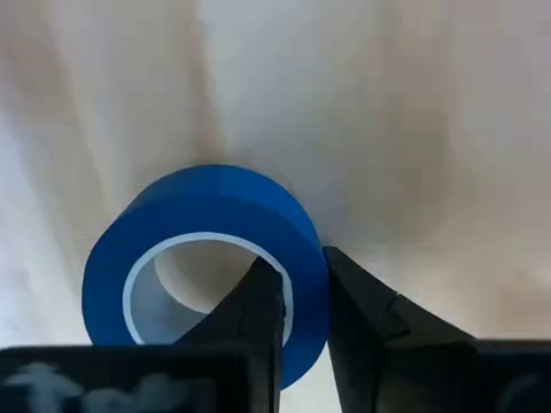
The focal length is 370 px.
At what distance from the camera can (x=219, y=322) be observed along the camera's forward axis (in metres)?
0.065

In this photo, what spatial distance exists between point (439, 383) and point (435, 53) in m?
0.074

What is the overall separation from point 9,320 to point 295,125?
13.8 cm

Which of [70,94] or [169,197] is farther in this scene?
[70,94]

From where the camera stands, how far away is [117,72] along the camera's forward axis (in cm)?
10.4

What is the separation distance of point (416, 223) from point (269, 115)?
49 mm

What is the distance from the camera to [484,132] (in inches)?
3.58

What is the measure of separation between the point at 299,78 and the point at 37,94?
80 millimetres

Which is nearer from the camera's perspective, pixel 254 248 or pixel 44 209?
pixel 254 248

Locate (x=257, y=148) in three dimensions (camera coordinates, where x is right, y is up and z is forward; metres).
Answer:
(-0.005, 0.016, 0.104)

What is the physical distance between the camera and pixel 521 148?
90mm

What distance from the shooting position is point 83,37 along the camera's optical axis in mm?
103

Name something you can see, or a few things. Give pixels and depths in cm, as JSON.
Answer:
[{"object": "dark blue tape roll", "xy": [208, 234], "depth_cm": 8.5}]

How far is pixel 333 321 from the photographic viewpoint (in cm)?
8.7

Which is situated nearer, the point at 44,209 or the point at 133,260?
the point at 133,260

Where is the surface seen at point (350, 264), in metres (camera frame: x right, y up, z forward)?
(0.018, -0.014, 0.091)

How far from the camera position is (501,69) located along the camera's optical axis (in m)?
0.086

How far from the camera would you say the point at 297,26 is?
0.300 ft
